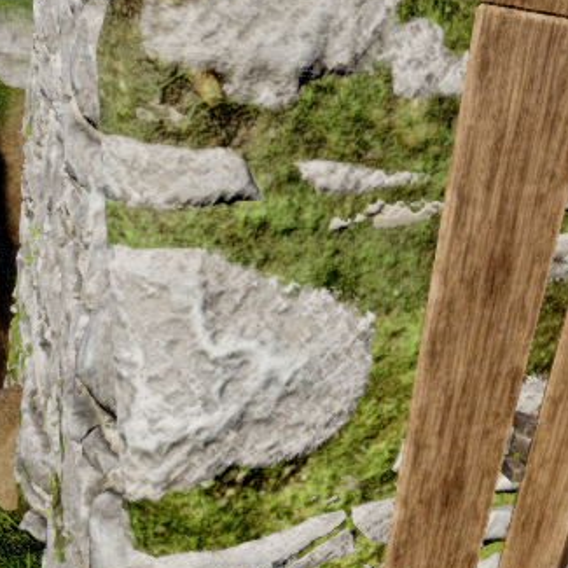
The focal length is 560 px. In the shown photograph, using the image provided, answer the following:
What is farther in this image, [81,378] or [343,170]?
[81,378]

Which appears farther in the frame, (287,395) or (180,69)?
(287,395)

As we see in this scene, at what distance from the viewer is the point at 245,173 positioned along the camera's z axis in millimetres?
1256

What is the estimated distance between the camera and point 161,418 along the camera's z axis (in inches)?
57.2

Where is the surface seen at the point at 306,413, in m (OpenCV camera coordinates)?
(0.07, 0.36, 1.56)

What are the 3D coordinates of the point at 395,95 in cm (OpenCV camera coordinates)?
(27, -44, 128)

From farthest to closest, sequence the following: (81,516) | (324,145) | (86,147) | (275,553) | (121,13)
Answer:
1. (86,147)
2. (81,516)
3. (275,553)
4. (324,145)
5. (121,13)

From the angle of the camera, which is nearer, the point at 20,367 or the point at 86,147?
the point at 86,147

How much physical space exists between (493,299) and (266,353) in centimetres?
69

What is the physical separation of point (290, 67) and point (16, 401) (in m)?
4.34

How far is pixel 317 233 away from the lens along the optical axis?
136 centimetres

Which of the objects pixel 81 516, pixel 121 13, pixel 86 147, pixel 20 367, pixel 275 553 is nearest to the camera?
pixel 121 13

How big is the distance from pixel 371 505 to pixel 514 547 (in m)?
0.67

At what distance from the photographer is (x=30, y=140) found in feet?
22.1

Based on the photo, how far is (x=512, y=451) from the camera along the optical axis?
187 cm

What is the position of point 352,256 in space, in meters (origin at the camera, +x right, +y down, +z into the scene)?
(0.18, -0.07, 1.41)

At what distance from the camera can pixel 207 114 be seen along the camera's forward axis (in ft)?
3.89

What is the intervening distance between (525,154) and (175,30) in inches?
36.1

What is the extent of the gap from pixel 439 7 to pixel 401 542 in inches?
64.5

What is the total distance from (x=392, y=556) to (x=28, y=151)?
568 cm

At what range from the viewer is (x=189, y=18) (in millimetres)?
1122

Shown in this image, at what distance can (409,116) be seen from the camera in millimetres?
1311

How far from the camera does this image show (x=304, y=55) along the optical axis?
1.19m
